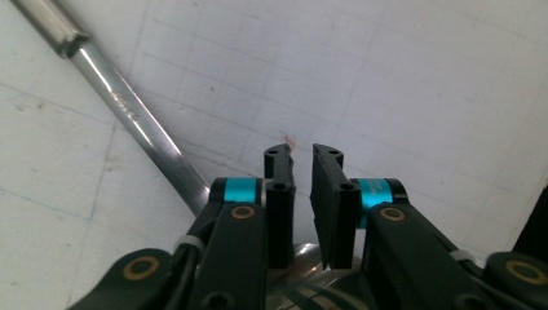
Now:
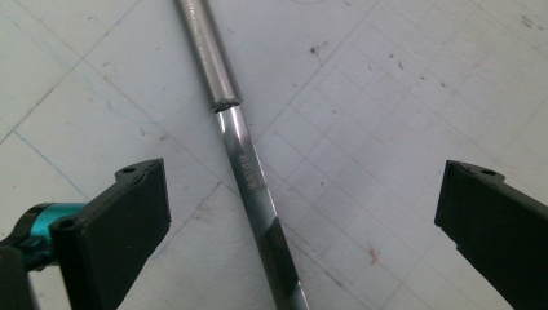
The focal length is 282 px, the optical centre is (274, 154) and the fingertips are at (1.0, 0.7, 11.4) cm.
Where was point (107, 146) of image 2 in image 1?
out of view
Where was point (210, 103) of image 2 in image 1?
[55, 48]
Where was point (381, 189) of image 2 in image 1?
[275, 70]
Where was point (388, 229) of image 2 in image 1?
[295, 109]
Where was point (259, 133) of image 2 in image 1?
[129, 62]
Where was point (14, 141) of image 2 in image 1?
out of view
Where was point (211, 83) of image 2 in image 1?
[43, 23]
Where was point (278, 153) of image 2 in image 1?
[157, 74]
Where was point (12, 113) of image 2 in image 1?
out of view
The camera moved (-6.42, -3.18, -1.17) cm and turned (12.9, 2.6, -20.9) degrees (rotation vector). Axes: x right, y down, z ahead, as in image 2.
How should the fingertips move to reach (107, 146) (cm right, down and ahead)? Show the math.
Match in image 1: out of view, so can't triangulate
Depth ≈ 18.3 cm
Right of the camera = (x - centre x) * depth / focal length = (107 - 274) * 18.3 / 282 = -10.8 cm
Down from the camera = (y - centre y) * depth / focal length = (146 - 154) * 18.3 / 282 = -0.5 cm
From the fingertips = (right, down, depth) - fingertips = (-10.8, -0.5, 18.3) - (1.0, 0.7, 11.4) = (-11.8, -1.2, 6.9) cm
Between the fingers? no
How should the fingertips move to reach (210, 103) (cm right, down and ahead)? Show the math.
Match in image 1: (55, 48)
Lens distortion: small
Without the rotation = (55, 48) rotated by (-12.9, -2.6, 20.9) degrees = (93, 44)
Parallax in x = 93 - 210 = -117 px
Pixels from centre = 93 - 274 = -181 px
Depth = (focal length * move right - pixels from centre * move ahead) / parallax = (282 * (-6.42) - (-181) * (-1.17)) / (-117) = (-1810.44 - 211.77) / (-117) = -2022.21 / (-117) = 17.3 cm
Right of the camera = (x - centre x) * depth / focal length = (210 - 274) * 17.3 / 282 = -3.9 cm
Down from the camera = (y - centre y) * depth / focal length = (103 - 154) * 17.3 / 282 = -3.1 cm
From the fingertips = (right, down, depth) - fingertips = (-3.9, -3.1, 17.3) - (1.0, 0.7, 11.4) = (-4.9, -3.8, 5.9) cm
Between the fingers? no
